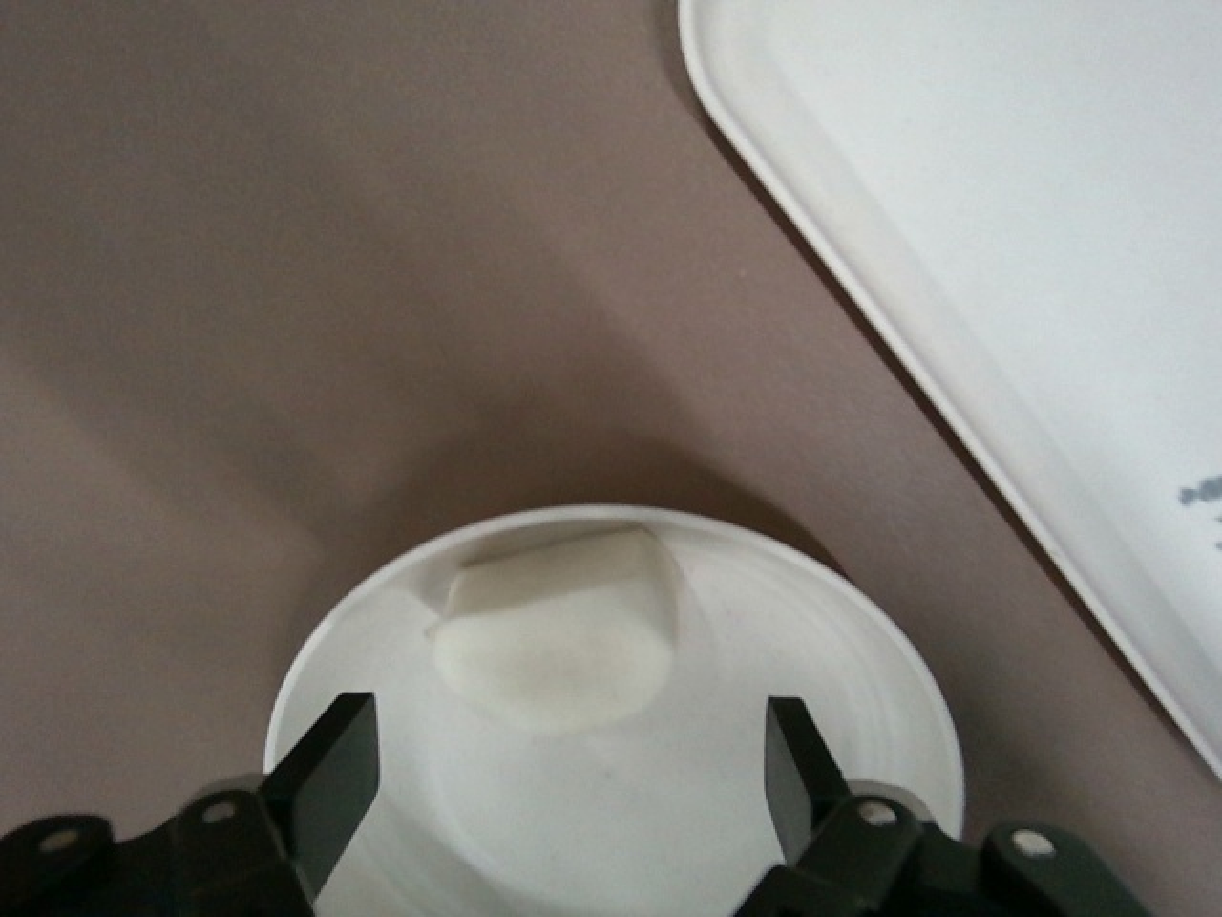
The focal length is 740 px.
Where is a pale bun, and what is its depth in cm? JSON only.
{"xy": [558, 633], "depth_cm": 19.9}
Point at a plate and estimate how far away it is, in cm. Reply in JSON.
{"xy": [632, 822], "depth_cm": 23.7}
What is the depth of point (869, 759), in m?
0.214
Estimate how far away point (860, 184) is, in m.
0.175
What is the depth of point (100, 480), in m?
0.208
